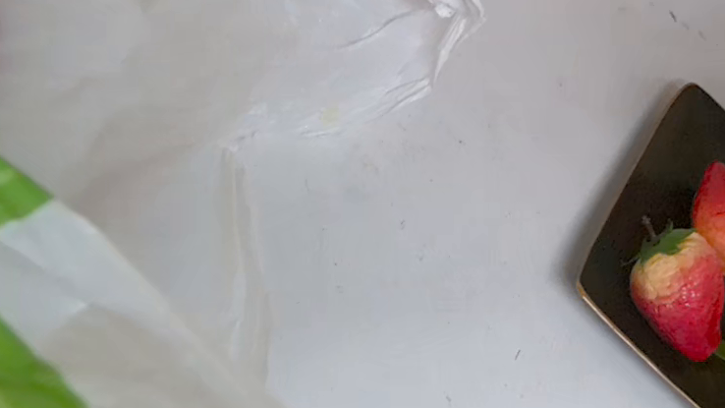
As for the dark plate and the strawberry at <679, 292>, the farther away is the dark plate.
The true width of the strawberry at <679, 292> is 54 millimetres.
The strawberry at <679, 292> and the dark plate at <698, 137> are 139 millimetres apart.
